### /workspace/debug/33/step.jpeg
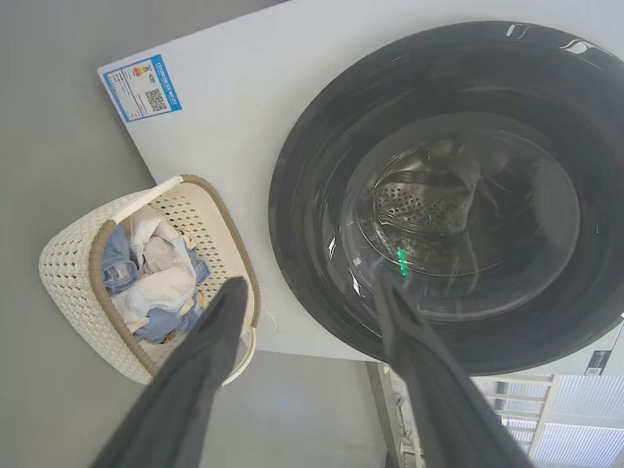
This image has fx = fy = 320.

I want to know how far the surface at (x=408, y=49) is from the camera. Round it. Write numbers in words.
eleven inches
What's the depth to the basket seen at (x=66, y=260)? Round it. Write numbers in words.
thirteen inches
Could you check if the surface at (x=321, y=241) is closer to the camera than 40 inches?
yes
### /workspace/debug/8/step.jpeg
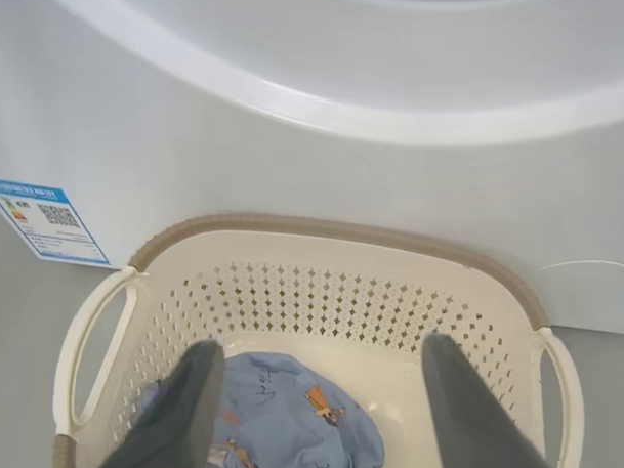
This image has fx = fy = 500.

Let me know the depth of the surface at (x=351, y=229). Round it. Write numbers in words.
fourteen inches
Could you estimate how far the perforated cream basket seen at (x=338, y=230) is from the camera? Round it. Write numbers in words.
fourteen inches
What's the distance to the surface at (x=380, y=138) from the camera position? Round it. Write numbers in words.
eleven inches
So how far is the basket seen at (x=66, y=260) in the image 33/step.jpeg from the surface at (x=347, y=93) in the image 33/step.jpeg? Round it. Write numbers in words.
thirteen inches
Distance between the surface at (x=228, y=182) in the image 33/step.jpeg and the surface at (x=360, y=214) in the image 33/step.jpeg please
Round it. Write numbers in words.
eight inches
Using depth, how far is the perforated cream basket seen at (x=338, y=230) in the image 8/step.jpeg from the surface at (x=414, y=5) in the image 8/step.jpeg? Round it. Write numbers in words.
six inches
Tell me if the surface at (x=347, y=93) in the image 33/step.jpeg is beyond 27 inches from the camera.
no
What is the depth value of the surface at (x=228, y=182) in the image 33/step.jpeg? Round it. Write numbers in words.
eighteen inches
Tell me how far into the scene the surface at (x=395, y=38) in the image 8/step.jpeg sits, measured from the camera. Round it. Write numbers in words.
ten inches
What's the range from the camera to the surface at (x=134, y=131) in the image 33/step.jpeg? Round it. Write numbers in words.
eighteen inches
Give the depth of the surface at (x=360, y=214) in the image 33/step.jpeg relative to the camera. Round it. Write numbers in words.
eighteen inches
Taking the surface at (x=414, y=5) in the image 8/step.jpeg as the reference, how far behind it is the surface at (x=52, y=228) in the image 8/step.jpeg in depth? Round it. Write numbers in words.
seven inches
